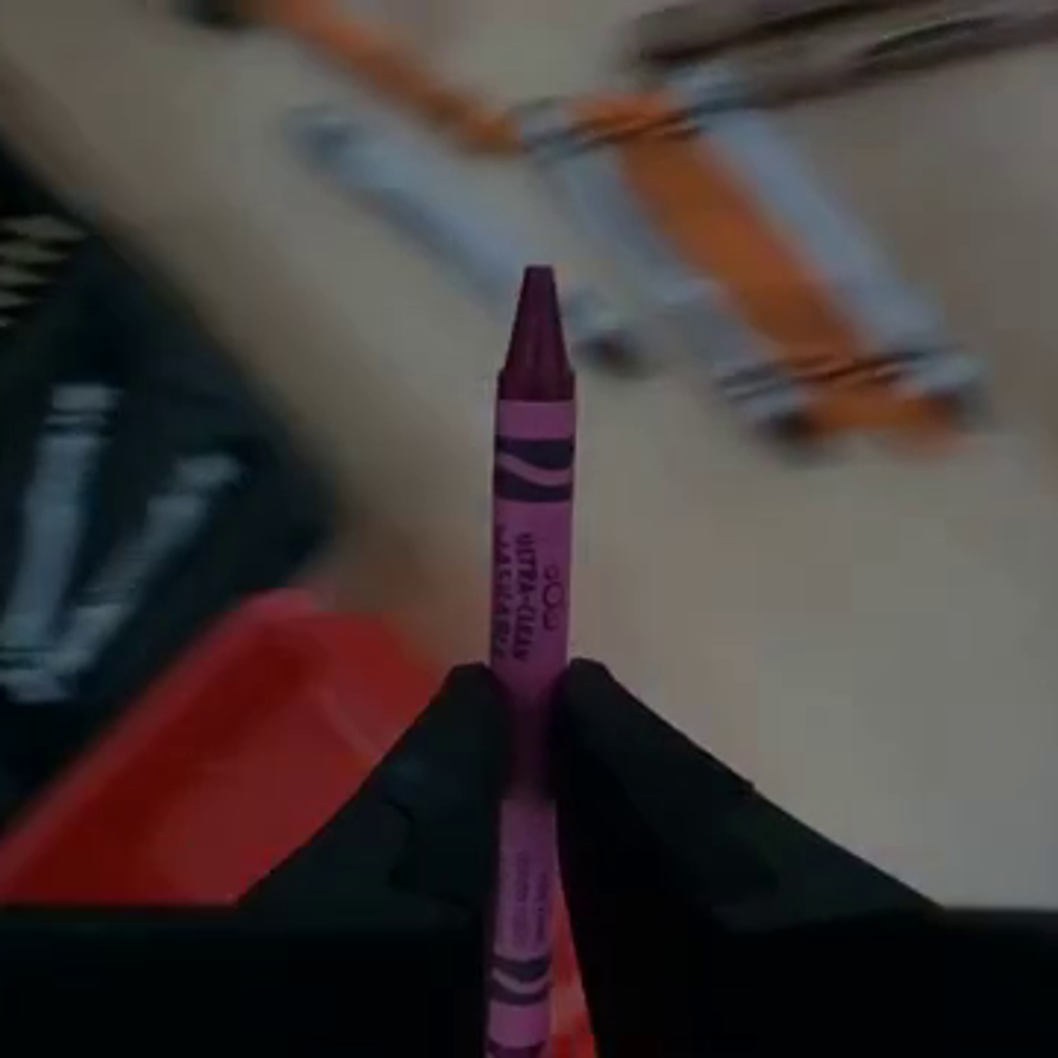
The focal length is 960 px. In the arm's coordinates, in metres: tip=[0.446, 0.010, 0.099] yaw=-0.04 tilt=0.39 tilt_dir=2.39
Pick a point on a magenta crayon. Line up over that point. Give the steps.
Magenta crayon: pixel (518, 621)
Going straight down, the gripper lands at: (626, 571)
Offset right in the image: about 0.002 m
Offset up in the image: about 0.011 m, after correcting for the viewing angle (in raw pixels, the point is below the landing spot)
Image right, in the arm's axes = (cos(yaw), sin(yaw)) = (cos(-0.04), sin(-0.04)) = (0.999, -0.040)
Image up, in the arm's axes = (-sin(yaw), cos(yaw)) = (0.040, 0.999)
Move = offset right * image right + offset up * image up = 0.002 * (0.999, -0.040) + 0.011 * (0.040, 0.999) = (0.002, 0.011) m
Target = tip + move = (0.446, 0.010) + (0.002, 0.011) = (0.448, 0.021) m
Length of the move = sqrt(0.002^2 + 0.011^2) = 0.011 m
Already lined up (within 0.02 m)? 0.011 < 0.02, so yes
